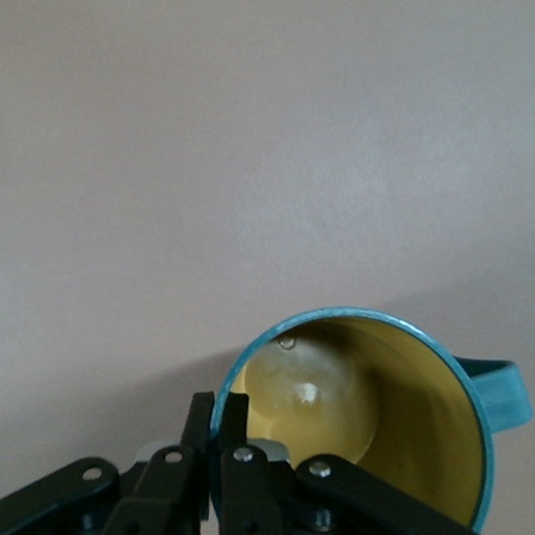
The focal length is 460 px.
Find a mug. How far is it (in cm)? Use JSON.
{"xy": [355, 385], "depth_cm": 22.3}
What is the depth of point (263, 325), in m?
0.308
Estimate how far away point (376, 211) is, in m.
0.317
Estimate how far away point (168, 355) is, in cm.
30.4
